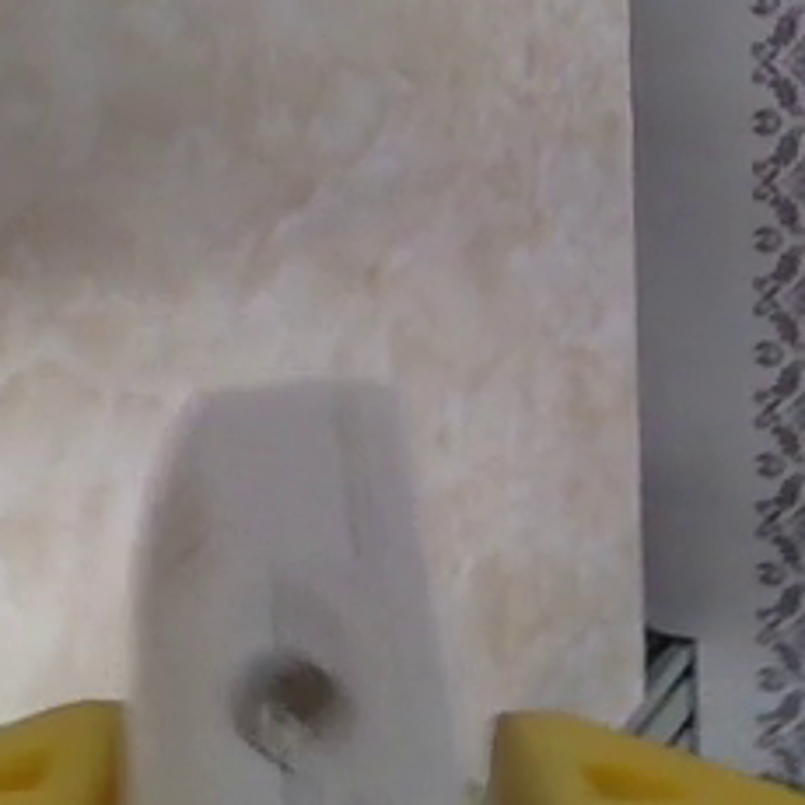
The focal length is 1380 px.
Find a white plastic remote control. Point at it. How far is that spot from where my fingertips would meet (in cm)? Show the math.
Where the fingertips would meet: at (321, 773), depth ≈ 9.4 cm
White plastic remote control: at (281, 610), depth ≈ 7.8 cm
Forward = object depth − fingertip depth = 7.8 − 9.4 = -1.6 cm
Right of the fingertips ≈ -0.2 cm
Down from the fingertips ≈ -1.5 cm
Total distance = √(forward² + right² + down²) = √((-1.6)² + (-0.2)² + (-1.5)²) = 2.2 cm
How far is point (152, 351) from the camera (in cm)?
35.7
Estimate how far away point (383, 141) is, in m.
0.45
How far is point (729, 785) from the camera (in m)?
0.08
